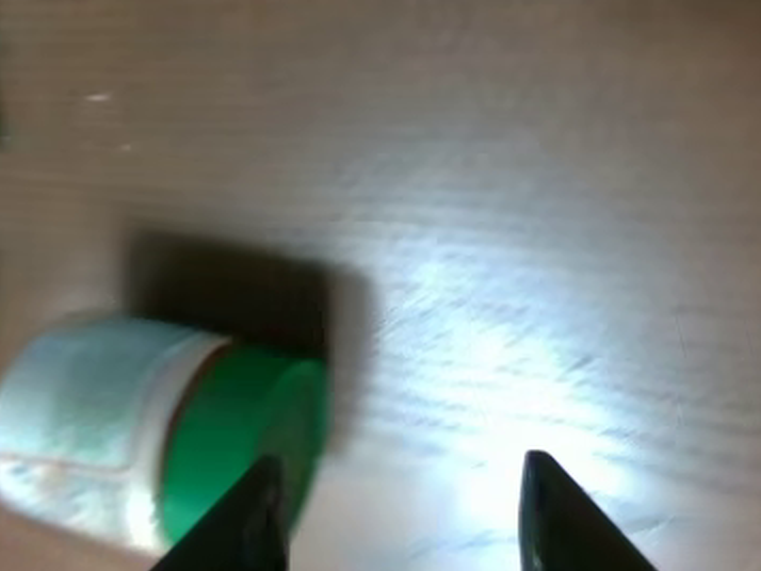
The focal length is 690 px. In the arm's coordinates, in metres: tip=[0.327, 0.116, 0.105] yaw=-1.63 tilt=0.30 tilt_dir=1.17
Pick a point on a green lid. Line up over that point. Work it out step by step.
Green lid: at (254, 414)
Spot straight below the gripper: (513, 257)
Error right in the image ≈ -0.062 m
Error up in the image ≈ -0.036 m
Image right, in the arm's axes = (cos(yaw), sin(yaw)) = (cos(-1.63), sin(-1.63)) = (-0.059, -0.998)
Image up, in the arm's axes = (-sin(yaw), cos(yaw)) = (0.998, -0.059)
Move = error right · image right + error up · image up = -0.062 · (-0.059, -0.998) + (-0.036) · (0.998, -0.059) = (-0.032, 0.064) m
Target = tip + move = (0.327, 0.116) + (-0.032, 0.064) = (0.295, 0.180) m
Length of the move = √((-0.032)² + 0.064²) = 0.072 m
Lined up to begin with (within 0.02 m)? 0.072 ≥ 0.02, so no
